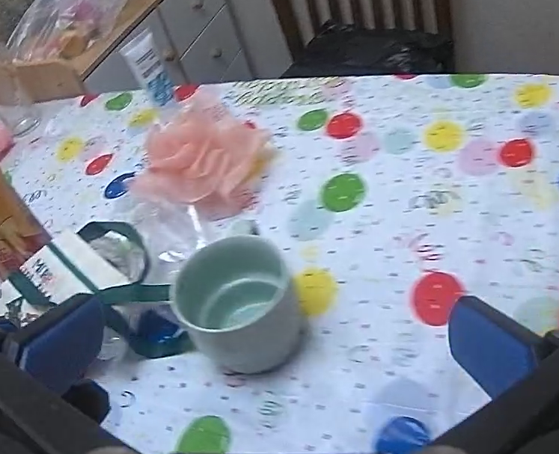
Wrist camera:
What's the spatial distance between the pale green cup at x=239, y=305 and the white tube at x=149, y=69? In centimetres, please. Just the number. 36.4
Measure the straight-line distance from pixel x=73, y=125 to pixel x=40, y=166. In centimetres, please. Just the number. 9.4
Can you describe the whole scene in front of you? I'm looking at a table covered with a white cloth that has dots in red, green, yellow, blue and other colours. A pale green cup stands near a ruffled pink item, clear plastic and something with dark green bands, while most of the right side of the table is clear. Behind the table are grey drawers and a wooden chair back with slats.
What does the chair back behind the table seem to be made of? It looks like it's made of wood.
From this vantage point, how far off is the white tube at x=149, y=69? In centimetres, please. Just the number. 66.5
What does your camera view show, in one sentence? A pale green cup stands on a table with a colourful dotted covering, between the two blue-padded fingers of my gripper, with a ruffled pink item and other things nearby.
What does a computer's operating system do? It manages the computer's hardware and lets other programs run on it.
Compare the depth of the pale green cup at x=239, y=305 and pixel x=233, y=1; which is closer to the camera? pale green cup at x=239, y=305
